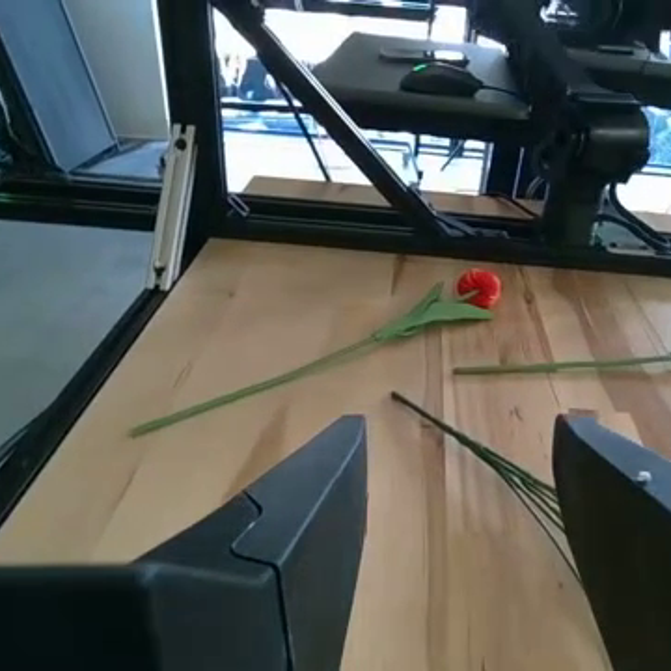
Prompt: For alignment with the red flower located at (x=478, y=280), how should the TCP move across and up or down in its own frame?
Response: Right 0.042 m, down 0.079 m.

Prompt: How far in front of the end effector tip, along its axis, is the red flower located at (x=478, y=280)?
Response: 0.402 m.

